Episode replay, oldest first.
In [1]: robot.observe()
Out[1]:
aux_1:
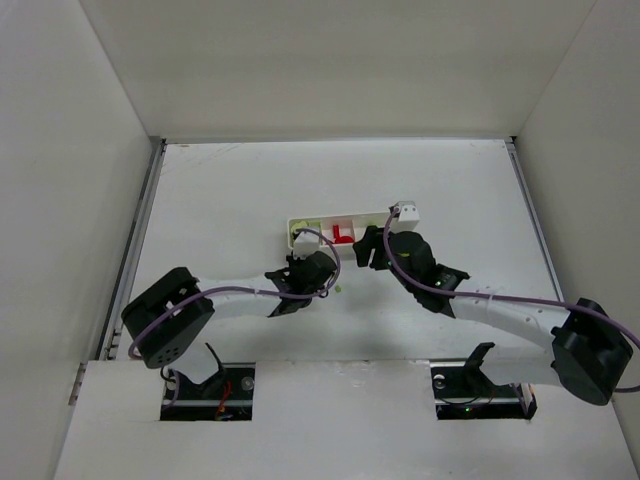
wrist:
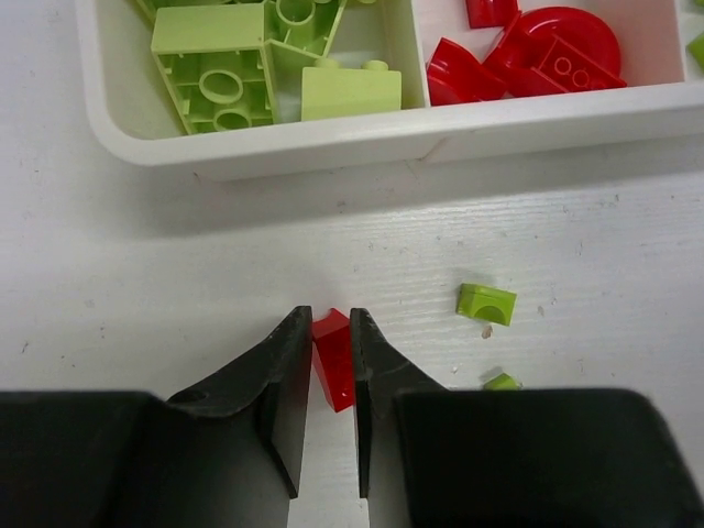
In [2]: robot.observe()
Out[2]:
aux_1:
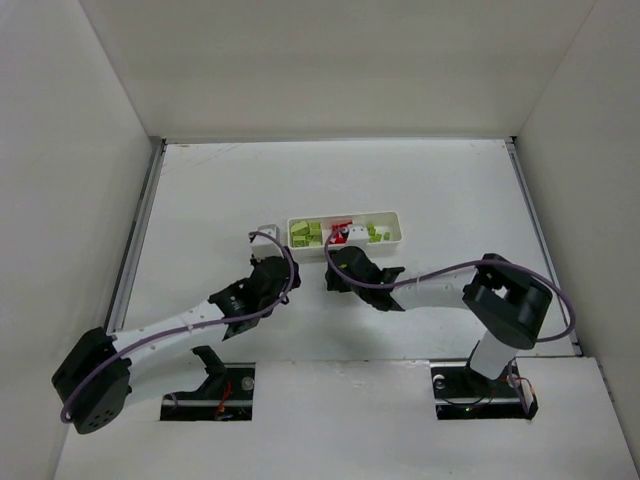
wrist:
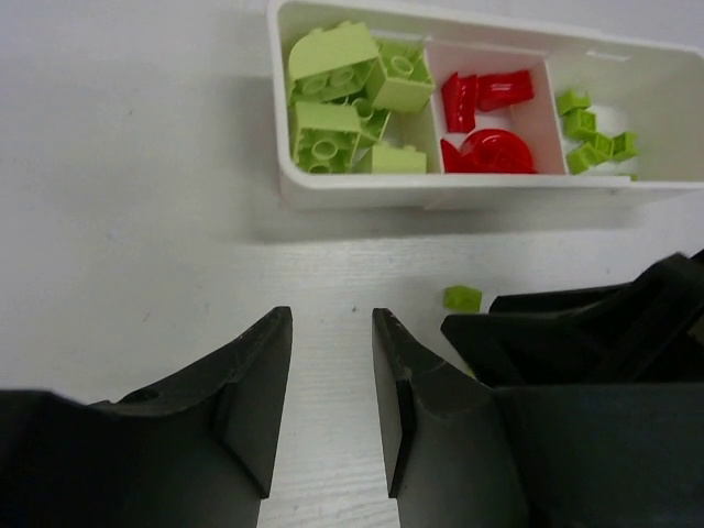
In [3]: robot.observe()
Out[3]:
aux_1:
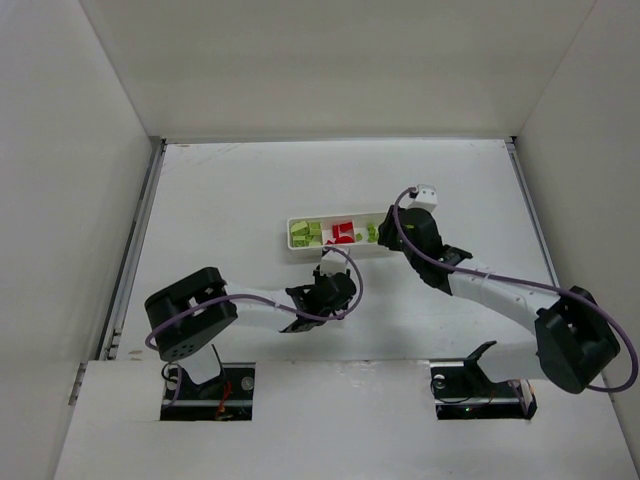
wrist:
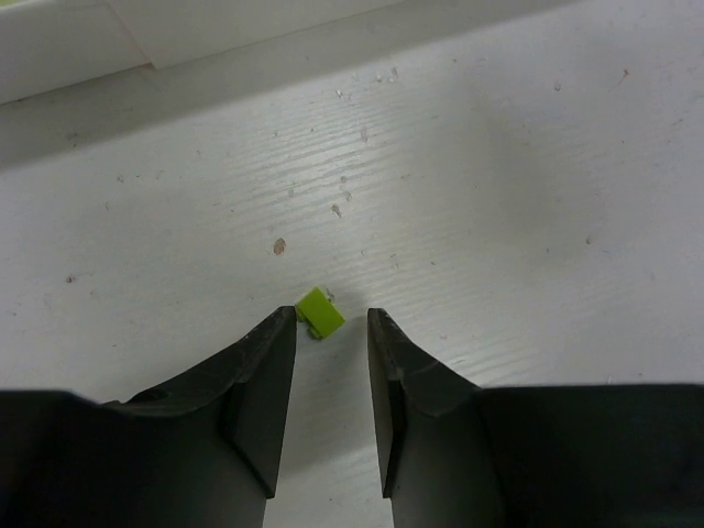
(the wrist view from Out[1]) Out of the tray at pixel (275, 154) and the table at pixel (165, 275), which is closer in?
tray
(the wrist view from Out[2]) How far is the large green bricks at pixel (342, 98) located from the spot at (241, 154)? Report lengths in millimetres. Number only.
65
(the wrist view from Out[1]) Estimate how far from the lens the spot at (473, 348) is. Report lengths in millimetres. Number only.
175
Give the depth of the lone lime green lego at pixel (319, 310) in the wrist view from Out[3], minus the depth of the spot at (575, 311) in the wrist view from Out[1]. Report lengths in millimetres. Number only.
-29
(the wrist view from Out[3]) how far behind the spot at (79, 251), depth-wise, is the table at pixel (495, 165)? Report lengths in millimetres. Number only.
26
